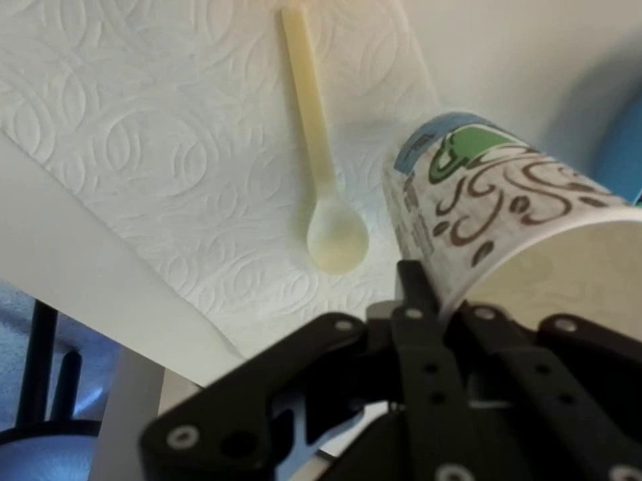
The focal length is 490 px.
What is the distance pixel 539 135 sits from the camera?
26.1 centimetres

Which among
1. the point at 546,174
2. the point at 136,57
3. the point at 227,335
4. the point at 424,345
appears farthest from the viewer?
the point at 227,335

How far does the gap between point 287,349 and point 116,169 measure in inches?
6.59

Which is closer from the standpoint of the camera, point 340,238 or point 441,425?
point 441,425

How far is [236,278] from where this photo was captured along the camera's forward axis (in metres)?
0.29

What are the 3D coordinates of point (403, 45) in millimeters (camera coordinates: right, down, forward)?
(37, -88, 220)

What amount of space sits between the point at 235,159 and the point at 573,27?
17.0cm

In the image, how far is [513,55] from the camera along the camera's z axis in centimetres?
23.0

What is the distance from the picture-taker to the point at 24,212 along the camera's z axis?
0.25 meters

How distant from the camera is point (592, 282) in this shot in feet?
0.56

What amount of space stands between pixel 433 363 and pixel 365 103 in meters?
0.16

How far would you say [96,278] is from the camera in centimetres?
27.9

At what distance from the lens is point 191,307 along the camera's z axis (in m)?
0.30

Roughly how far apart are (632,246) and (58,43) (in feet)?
0.74

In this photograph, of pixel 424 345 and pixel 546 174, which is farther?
pixel 546 174

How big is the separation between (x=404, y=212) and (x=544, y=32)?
0.12 metres

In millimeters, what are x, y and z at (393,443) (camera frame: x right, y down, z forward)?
(13, 35, 85)

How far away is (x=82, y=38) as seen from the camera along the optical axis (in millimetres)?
200

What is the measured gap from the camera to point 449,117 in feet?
0.64

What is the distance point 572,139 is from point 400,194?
13.6 cm

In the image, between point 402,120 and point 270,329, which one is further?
point 270,329

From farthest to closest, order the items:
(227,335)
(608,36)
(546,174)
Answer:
(227,335)
(608,36)
(546,174)

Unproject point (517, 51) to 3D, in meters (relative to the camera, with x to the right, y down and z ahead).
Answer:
(0.092, -0.089, 0.229)
